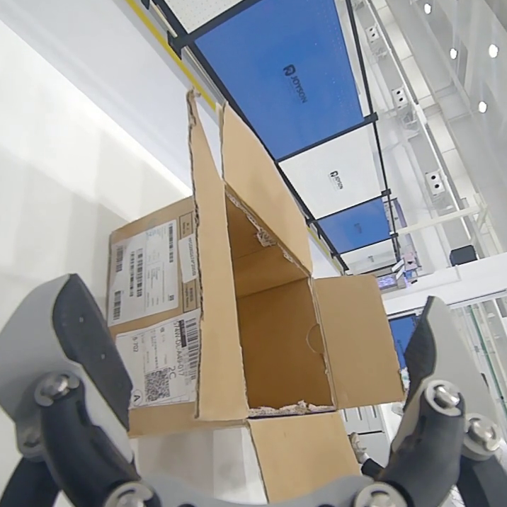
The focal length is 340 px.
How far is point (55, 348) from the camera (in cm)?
8.2
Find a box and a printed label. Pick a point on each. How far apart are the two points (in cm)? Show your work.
Box: pixel (222, 323), depth ≈ 25.1 cm
Printed label: pixel (159, 357), depth ≈ 31.9 cm
Gap across the image ≈ 7.8 cm
Depth gap = 31.9 − 25.1 = 6.8 cm
Distance = √(gap across the image² + depth gap²) = √(7.8² + 6.8²) = 10.3 cm
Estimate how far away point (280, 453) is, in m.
0.288
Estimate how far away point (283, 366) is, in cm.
59.9
